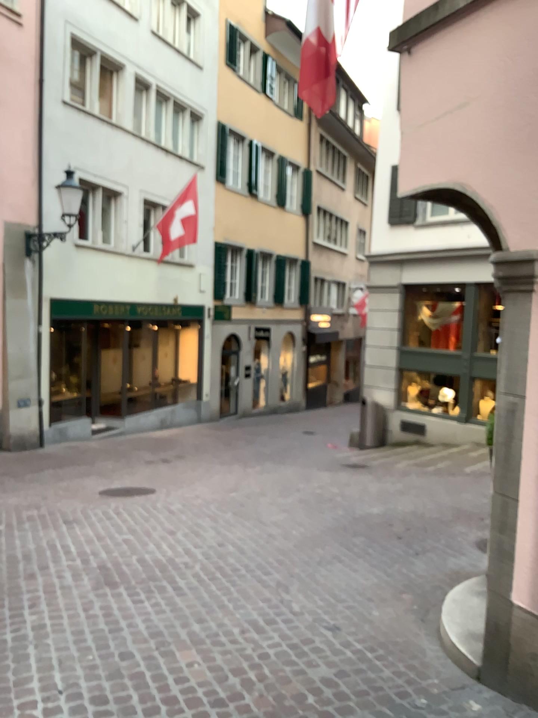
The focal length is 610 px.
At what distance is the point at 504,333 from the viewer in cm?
300

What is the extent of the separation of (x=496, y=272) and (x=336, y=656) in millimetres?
2283

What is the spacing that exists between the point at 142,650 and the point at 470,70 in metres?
3.67

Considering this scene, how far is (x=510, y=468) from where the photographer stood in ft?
9.90

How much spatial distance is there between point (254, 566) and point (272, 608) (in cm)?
73

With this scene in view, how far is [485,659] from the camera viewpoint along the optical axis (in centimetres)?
324

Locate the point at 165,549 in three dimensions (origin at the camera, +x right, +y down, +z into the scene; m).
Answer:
(-0.86, 1.58, 4.97)

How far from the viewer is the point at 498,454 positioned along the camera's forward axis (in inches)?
123

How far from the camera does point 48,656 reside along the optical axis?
10.8 ft

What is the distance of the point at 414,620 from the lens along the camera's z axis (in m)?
3.95

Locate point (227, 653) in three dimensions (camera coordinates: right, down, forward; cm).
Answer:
(-24, 166, 340)

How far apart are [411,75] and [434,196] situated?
87 cm

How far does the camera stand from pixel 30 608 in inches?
150

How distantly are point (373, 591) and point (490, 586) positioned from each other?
54.3 inches

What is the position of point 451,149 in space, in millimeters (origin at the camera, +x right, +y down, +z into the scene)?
(1021, -1173, 3422)

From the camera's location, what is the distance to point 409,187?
367 centimetres

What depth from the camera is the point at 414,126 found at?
374 centimetres
